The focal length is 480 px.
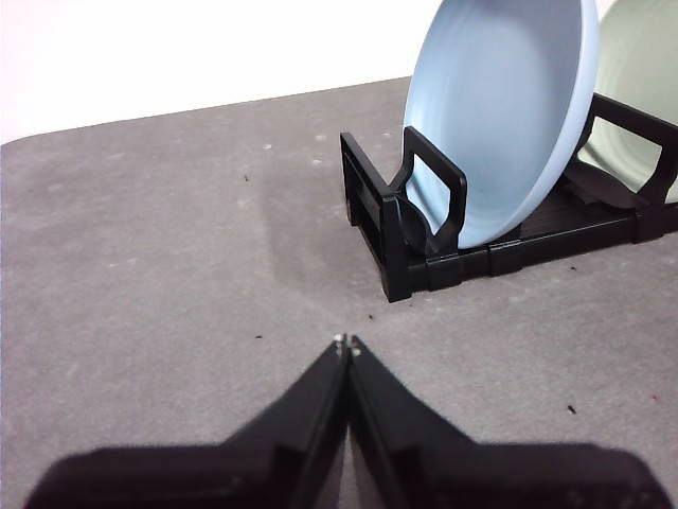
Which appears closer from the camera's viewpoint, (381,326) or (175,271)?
(381,326)

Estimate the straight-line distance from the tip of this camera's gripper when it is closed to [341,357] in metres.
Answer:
0.011

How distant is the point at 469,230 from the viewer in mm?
316

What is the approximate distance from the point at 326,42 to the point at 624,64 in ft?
1.420

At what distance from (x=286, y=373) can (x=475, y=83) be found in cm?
24.6

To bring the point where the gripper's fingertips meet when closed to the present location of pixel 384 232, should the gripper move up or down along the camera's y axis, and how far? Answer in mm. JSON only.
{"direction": "up", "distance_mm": 44}

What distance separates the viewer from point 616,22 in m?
0.397

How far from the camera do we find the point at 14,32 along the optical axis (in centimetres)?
62.1

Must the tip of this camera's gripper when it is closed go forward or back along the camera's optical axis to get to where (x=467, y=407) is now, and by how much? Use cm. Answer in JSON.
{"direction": "forward", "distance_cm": 12.4}

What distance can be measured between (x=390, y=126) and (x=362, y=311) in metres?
0.333

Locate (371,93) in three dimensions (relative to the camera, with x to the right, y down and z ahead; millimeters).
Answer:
(34, -232, 691)

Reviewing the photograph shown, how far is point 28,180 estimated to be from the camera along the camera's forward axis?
549 mm

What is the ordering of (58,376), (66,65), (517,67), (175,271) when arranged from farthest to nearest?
(66,65) > (175,271) > (517,67) > (58,376)

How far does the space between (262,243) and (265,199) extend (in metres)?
0.076

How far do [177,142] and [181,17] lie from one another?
0.612ft

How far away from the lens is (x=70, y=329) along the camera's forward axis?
12.80 inches

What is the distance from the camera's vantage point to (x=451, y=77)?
380 mm

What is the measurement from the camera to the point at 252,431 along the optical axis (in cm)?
8.2

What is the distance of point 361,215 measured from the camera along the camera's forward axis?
39.1 centimetres

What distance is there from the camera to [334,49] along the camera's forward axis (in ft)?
2.353

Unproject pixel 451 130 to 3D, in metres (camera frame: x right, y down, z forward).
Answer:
(0.082, -0.098, 0.379)

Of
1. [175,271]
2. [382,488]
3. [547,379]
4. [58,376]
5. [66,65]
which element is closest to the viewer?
[382,488]

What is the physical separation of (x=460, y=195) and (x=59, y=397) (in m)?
0.265

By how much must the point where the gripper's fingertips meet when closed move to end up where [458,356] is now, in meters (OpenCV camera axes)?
(0.062, 0.029, 0.153)

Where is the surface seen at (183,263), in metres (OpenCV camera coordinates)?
(-0.129, 0.006, 0.379)

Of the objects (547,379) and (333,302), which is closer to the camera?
(547,379)

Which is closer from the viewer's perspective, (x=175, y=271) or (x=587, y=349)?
(x=587, y=349)
